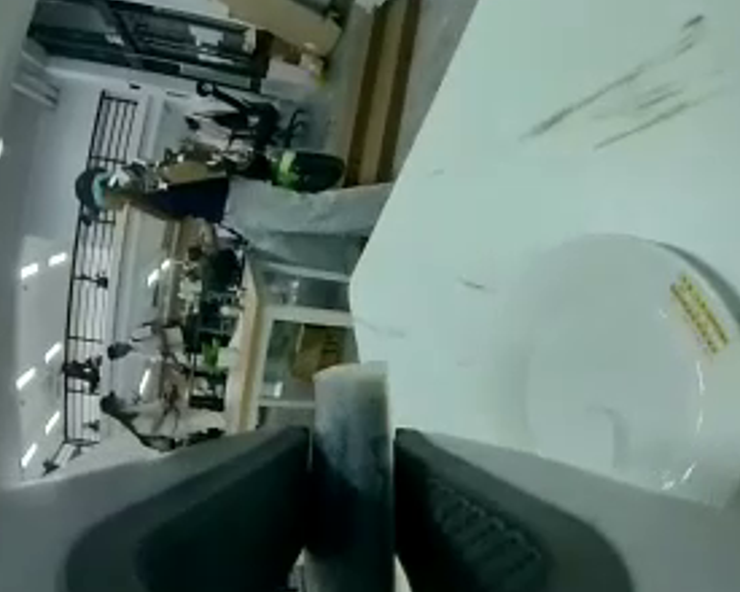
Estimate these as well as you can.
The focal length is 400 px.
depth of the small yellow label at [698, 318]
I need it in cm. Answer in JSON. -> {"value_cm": 14.6}
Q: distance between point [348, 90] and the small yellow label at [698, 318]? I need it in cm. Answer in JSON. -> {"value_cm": 316.4}
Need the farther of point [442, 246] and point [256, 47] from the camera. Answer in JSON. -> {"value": "point [256, 47]"}
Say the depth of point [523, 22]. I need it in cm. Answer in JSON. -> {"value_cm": 25.9}
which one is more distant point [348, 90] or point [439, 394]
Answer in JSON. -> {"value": "point [348, 90]"}
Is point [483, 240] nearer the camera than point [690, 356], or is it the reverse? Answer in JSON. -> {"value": "point [690, 356]"}
